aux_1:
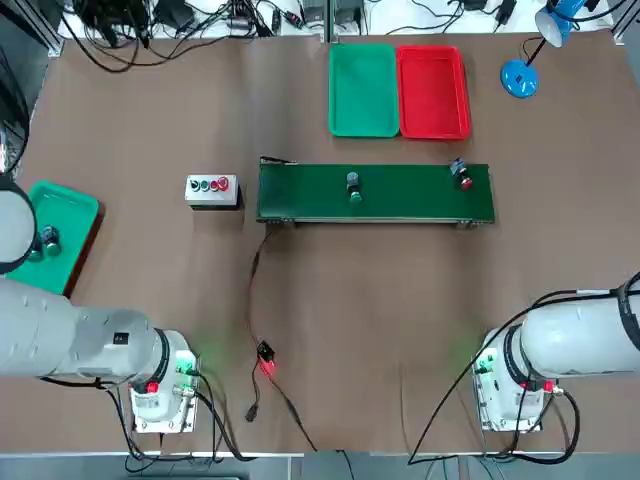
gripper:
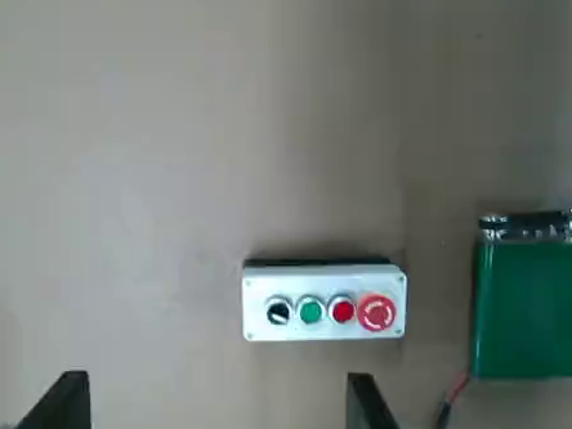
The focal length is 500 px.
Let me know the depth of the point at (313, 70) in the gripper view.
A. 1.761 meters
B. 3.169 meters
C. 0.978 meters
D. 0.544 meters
D. 0.544 meters
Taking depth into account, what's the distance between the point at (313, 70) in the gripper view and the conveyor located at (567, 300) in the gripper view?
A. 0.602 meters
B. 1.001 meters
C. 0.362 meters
C. 0.362 meters
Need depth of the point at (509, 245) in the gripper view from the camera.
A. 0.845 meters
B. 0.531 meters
B. 0.531 meters
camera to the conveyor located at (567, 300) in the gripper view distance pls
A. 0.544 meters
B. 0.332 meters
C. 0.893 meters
A. 0.544 meters
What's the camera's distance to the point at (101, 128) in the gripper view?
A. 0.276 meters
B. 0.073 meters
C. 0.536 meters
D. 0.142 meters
C. 0.536 meters
